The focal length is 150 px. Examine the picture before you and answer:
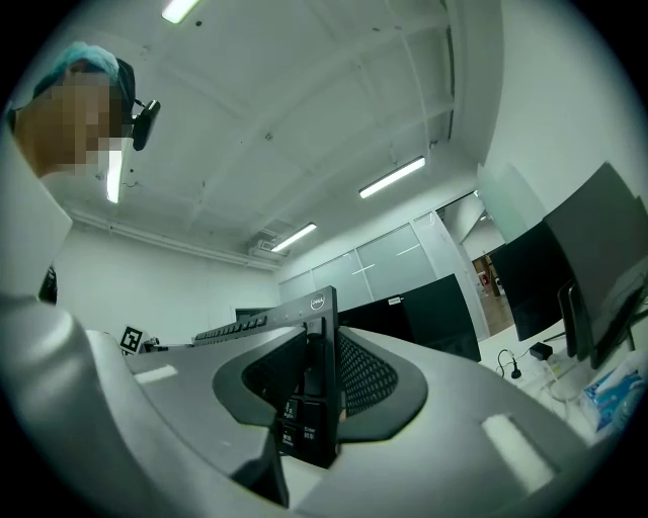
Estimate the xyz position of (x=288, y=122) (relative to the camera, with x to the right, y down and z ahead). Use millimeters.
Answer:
(-499, -1809, 1676)

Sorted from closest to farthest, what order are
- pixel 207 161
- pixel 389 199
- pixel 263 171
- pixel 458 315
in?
pixel 458 315 → pixel 207 161 → pixel 263 171 → pixel 389 199

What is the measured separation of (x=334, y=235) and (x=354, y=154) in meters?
1.68

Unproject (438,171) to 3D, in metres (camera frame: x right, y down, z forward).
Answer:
(2.211, -1.620, 2.333)

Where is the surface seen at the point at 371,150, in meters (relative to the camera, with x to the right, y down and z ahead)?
(0.843, -1.905, 2.395)

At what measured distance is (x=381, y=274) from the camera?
104.05 inches

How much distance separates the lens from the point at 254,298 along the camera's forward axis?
3.45 metres

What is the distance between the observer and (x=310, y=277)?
3488 millimetres

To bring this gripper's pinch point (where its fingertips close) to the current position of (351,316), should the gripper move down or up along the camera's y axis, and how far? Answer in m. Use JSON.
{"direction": "down", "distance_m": 0.075}

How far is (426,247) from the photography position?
91.15 inches

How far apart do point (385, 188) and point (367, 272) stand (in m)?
1.77

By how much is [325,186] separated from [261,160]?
4.501ft

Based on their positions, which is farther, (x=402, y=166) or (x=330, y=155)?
(x=330, y=155)

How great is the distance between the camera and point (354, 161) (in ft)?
8.42

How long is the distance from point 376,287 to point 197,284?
11.174 ft

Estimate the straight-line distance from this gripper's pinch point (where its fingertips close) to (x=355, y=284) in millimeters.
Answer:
2863

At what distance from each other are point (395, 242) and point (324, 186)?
5.869 ft

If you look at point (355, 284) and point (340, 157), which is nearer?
point (340, 157)

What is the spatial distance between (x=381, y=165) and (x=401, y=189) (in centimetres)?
64.6

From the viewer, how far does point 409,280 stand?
7.732 ft

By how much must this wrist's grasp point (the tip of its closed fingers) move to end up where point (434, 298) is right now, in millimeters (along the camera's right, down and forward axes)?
(437, 119, 403)

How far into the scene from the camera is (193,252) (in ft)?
7.78

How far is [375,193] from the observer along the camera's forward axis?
2995 millimetres

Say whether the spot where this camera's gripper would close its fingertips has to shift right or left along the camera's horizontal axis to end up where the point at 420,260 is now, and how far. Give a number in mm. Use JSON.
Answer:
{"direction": "right", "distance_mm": 1621}

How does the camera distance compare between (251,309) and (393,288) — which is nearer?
(393,288)

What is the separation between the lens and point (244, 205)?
2.80 m

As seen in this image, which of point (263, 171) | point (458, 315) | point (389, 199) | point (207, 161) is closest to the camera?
point (458, 315)
